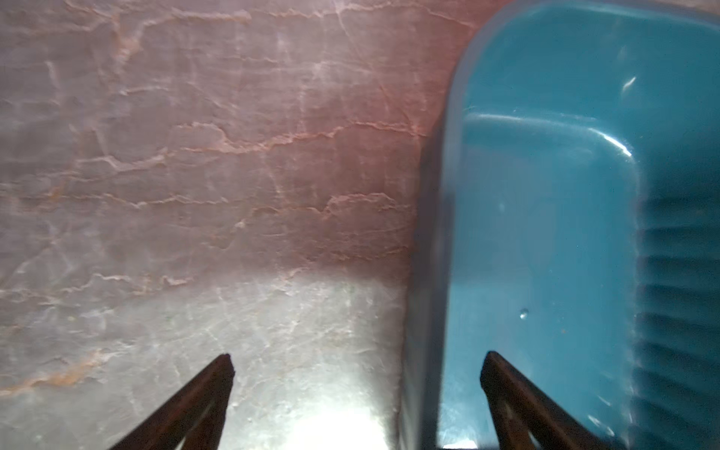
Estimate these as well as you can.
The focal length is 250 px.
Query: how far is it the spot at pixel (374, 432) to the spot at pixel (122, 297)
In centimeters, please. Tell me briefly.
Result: Looks like 15.2 centimetres.
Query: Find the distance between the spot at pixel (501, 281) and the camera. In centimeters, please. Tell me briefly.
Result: It's about 14.7 centimetres away.
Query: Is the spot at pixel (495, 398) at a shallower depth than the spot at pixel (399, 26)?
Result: yes
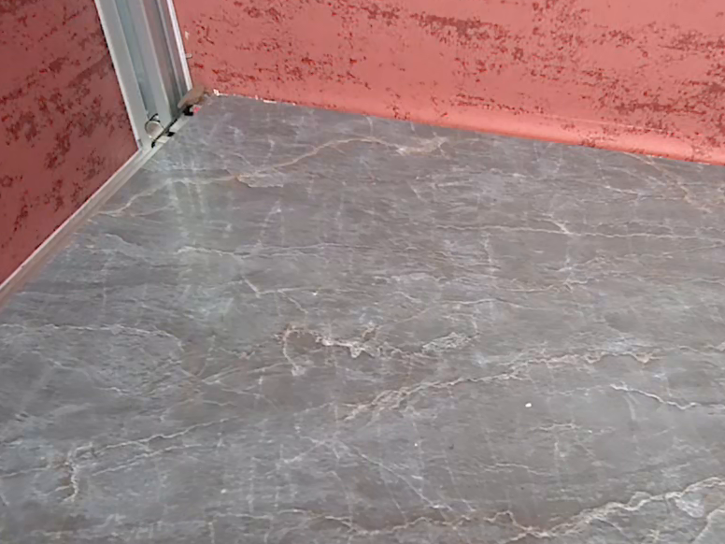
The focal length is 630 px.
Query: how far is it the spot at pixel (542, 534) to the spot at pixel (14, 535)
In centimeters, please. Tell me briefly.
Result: Looks like 17.4 centimetres.
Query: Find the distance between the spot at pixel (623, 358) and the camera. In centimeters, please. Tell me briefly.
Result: It's about 26.0 centimetres away.
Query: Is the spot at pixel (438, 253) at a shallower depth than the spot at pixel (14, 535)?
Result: no
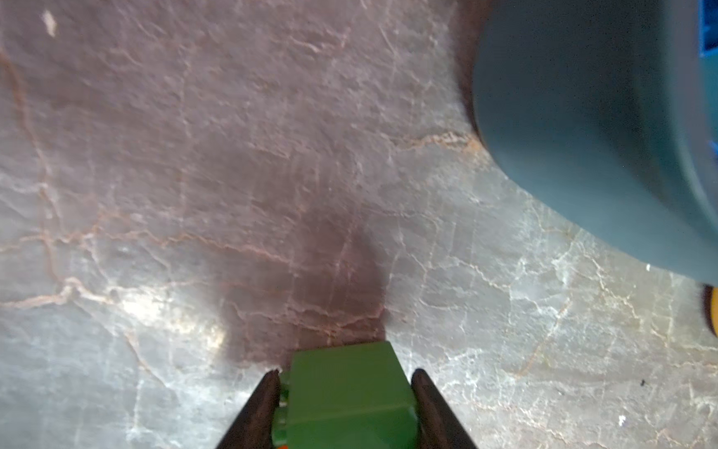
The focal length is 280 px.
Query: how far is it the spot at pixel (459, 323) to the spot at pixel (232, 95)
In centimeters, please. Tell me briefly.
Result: Looks like 12.0 centimetres.
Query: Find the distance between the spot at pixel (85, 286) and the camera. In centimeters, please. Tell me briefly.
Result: It's about 8.6 centimetres away.
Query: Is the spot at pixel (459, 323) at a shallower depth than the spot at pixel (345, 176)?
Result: no
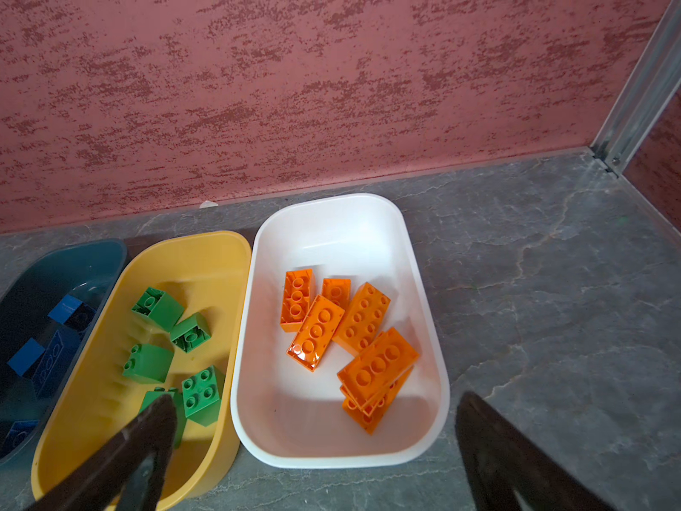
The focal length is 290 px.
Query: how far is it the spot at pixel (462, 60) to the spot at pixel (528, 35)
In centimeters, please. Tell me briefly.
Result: Looks like 7.0 centimetres.
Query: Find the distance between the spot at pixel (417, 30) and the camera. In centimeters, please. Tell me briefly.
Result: It's about 33.1 centimetres away.
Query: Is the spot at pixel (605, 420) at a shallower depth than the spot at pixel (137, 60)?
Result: yes
